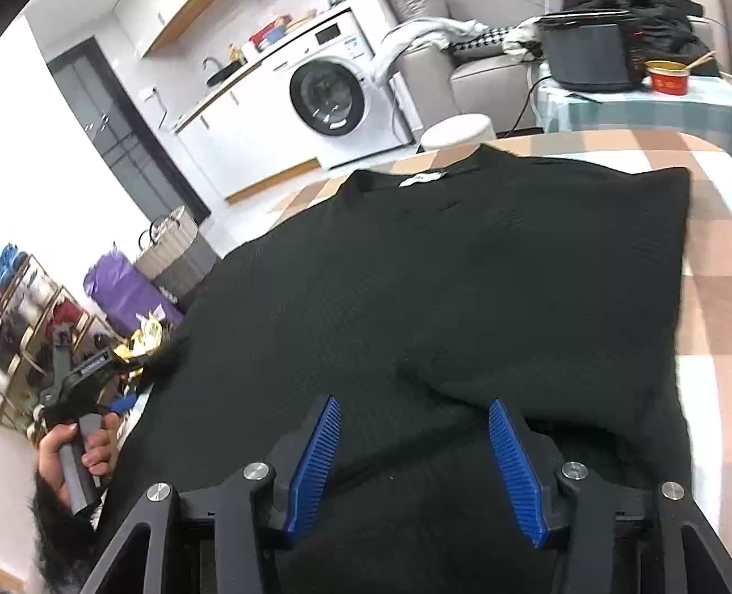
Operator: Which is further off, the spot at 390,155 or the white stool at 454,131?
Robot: the spot at 390,155
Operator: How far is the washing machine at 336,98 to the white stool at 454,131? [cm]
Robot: approximately 93.2 centimeters
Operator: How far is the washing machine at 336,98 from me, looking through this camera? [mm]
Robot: approximately 1791 millimeters
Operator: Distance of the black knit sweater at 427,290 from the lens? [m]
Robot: approximately 0.262 meters
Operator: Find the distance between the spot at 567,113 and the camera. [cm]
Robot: approximately 64.4 centimeters
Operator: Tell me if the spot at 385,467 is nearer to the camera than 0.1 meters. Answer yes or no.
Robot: no
